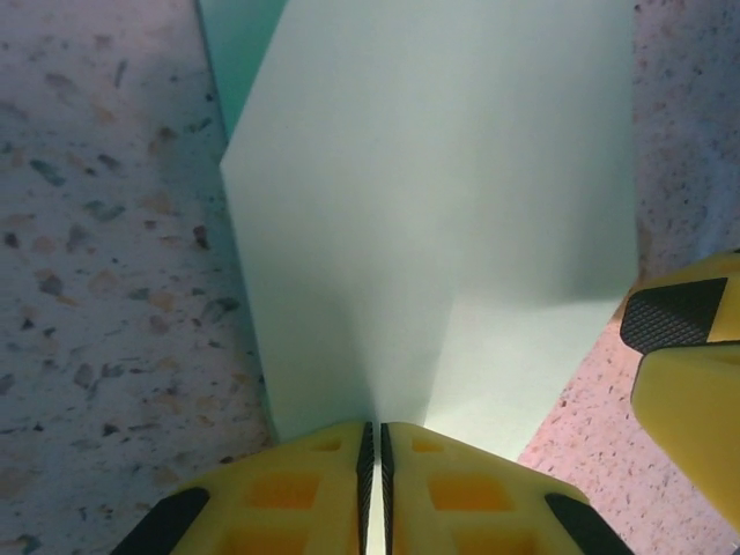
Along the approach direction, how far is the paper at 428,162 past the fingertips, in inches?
0.7 in forward.
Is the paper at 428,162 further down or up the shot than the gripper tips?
Up.
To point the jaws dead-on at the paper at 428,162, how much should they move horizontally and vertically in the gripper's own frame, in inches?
0.4 in right / 2.1 in up.
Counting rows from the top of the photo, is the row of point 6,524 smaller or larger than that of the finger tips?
Larger.
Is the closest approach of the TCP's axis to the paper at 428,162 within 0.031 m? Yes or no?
No.
